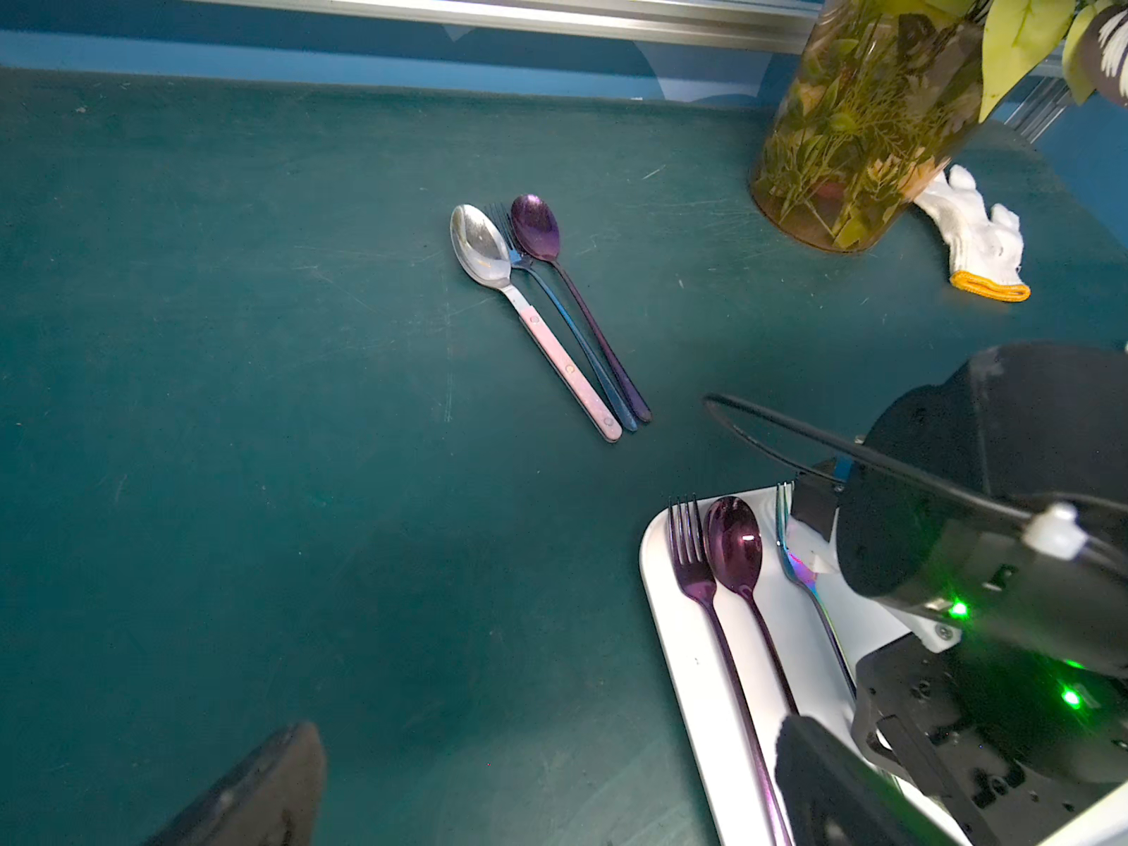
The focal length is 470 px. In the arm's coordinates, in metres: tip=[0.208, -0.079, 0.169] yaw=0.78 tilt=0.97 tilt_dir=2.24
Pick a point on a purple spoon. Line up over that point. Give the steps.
Purple spoon: pixel (735, 541)
Spot straight below the gripper: (500, 721)
Error right in the image ≈ 0.133 m
Error up in the image ≈ 0.088 m
Image right, in the arm's axes = (cos(yaw), sin(yaw)) = (cos(0.78), sin(0.78)) = (0.711, 0.703)
Image up, in the arm's axes = (-sin(yaw), cos(yaw)) = (-0.703, 0.711)
Move = error right × image right + error up × image up = 0.133 × (0.711, 0.703) + 0.088 × (-0.703, 0.711) = (0.033, 0.156) m
Goal = tip + move = (0.208, -0.079) + (0.033, 0.156) = (0.241, 0.077) m
Distance to move = √(0.033² + 0.156²) = 0.159 m
Lined up already (within 0.02 m)? 0.159 ≥ 0.02, so no
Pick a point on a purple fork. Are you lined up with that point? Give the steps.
Purple fork: pixel (691, 557)
Spot straight below the gripper: (500, 721)
Error right in the image ≈ 0.109 m
Error up in the image ≈ 0.080 m
Image right, in the arm's axes = (cos(yaw), sin(yaw)) = (cos(0.78), sin(0.78)) = (0.711, 0.703)
Image up, in the arm's axes = (-sin(yaw), cos(yaw)) = (-0.703, 0.711)
Move = error right × image right + error up × image up = 0.109 × (0.711, 0.703) + 0.080 × (-0.703, 0.711) = (0.021, 0.134) m
Goal = tip + move = (0.208, -0.079) + (0.021, 0.134) = (0.229, 0.055) m
Distance to move = √(0.021² + 0.134²) = 0.136 m
Lined up (within 0.02 m)? 0.136 ≥ 0.02, so no
